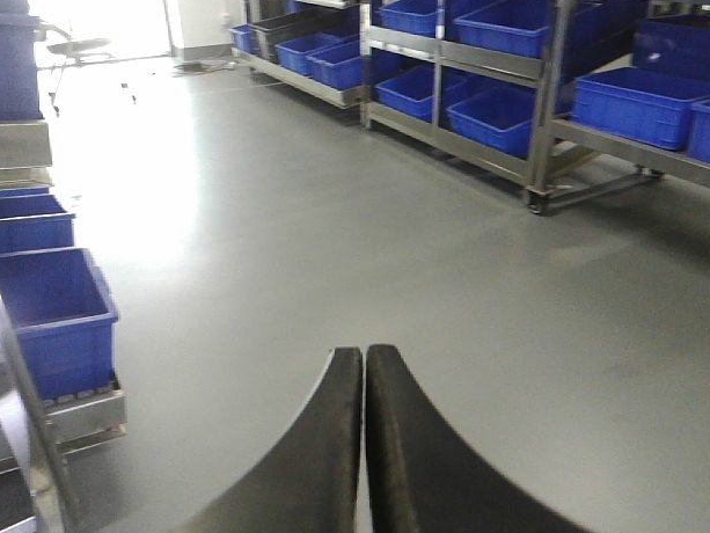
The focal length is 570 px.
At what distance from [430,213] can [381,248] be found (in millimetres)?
356

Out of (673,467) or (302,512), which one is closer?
(302,512)

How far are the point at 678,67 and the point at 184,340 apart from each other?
6.328 ft

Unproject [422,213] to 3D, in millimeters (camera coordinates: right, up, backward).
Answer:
(276, 217, -2356)

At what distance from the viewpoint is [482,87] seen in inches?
111.05

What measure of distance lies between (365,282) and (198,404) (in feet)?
2.268

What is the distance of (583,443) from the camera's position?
1.412 meters

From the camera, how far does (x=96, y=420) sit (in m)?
1.195

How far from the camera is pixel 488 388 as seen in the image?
4.749 ft

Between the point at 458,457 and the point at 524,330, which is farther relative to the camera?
the point at 524,330

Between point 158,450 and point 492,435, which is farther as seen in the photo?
point 492,435

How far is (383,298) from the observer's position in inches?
71.74

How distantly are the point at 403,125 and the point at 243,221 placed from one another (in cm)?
115.2

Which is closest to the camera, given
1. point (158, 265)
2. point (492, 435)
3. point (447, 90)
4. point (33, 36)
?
point (33, 36)

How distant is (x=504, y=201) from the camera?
2.448 meters

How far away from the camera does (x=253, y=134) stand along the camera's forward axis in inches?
131.91

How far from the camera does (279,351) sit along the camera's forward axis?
1.606 metres

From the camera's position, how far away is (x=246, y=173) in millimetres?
2814

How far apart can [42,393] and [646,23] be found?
2250 mm

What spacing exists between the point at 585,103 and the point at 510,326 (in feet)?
2.996

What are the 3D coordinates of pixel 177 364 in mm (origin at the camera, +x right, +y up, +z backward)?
(-478, -264, -1575)

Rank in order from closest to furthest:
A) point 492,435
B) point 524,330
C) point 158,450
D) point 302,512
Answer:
point 302,512, point 158,450, point 492,435, point 524,330

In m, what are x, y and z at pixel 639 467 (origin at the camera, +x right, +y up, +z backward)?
(0.653, -0.460, -1.343)
